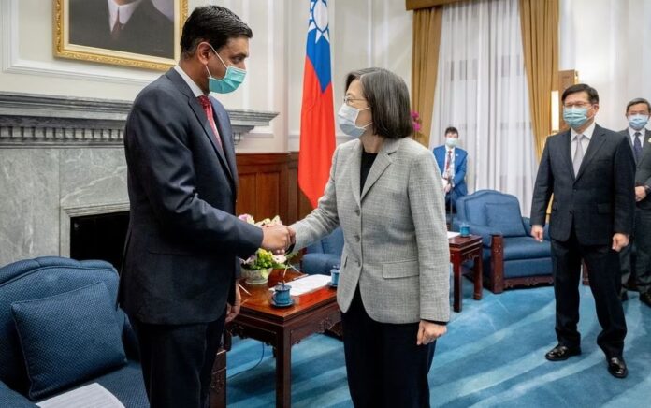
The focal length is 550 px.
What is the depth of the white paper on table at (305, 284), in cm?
309.8
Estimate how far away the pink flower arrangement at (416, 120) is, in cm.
664.8
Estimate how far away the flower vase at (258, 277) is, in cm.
311.3
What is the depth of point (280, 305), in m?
2.664
